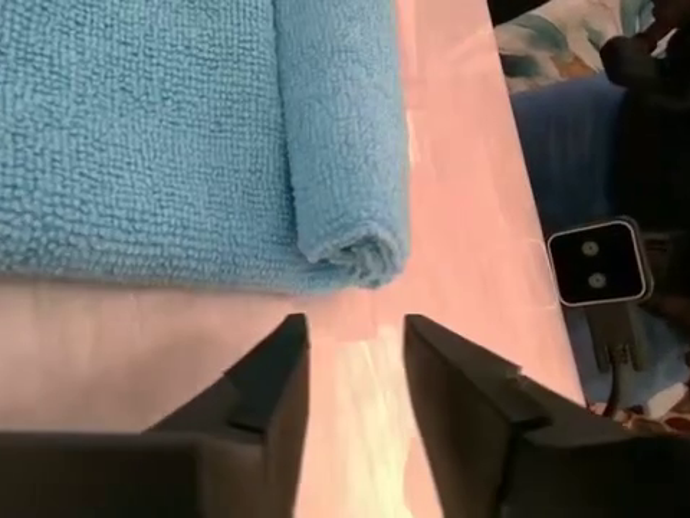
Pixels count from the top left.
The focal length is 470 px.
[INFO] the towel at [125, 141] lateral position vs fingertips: 5.0 cm left
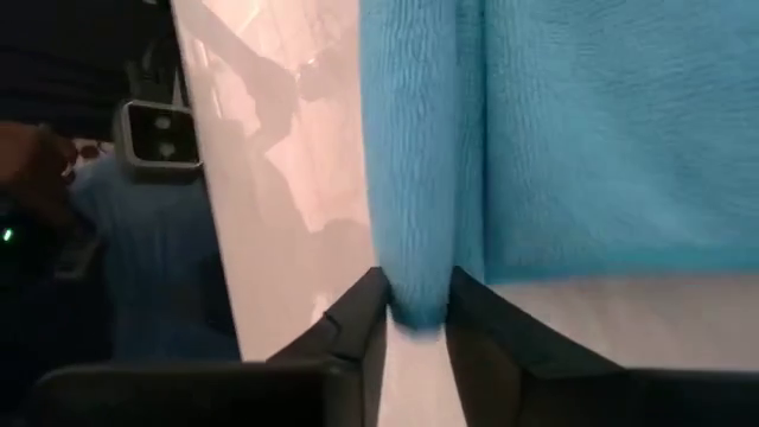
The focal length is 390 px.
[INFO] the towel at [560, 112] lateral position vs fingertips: 4.2 cm right
